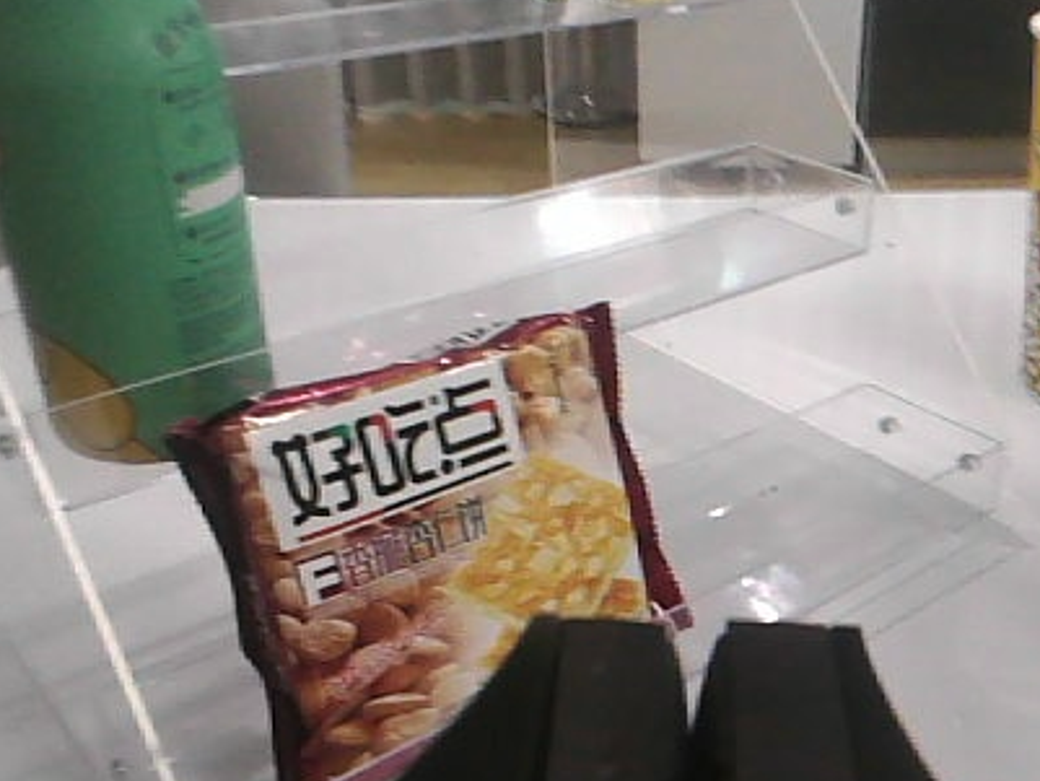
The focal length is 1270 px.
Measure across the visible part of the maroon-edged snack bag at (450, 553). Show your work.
Actual size: about 13.9 cm
Edge pixels: (240, 619), (647, 493)
Apparent size = sqrt((647 - 240)^2 + (619 - 493)^2) = 426 px
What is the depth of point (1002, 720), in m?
0.43
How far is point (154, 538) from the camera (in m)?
0.53
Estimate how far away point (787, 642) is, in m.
0.11
